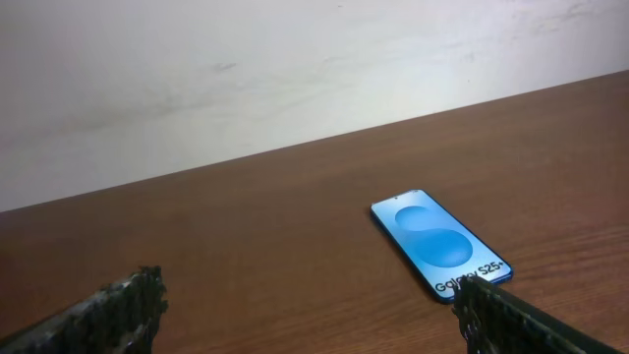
depth excess of the point at (353, 164) over the point at (367, 304) (cm)	23.3
the point at (161, 274) z distance from camera (cm)	37.5
the point at (32, 234) depth estimate (cm)	51.4
farther of the point at (383, 233) and the point at (218, 64)	point at (218, 64)
sensor-to-point at (448, 39) distance (cm)	58.2
the point at (353, 164) ↔ the point at (448, 39) distance (cm)	30.1
